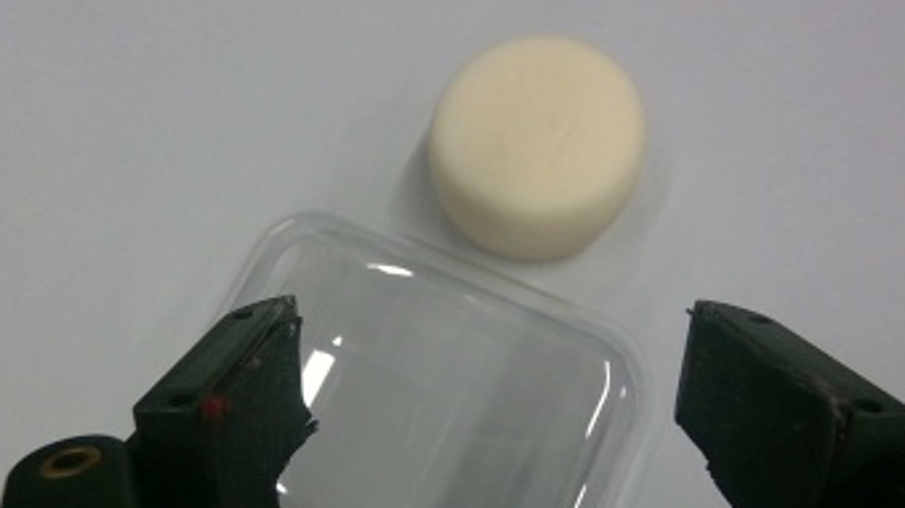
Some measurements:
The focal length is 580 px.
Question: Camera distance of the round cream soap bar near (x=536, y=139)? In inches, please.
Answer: Depth: 7 in.

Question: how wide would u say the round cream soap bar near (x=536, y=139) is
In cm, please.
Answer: It's about 6 cm across.

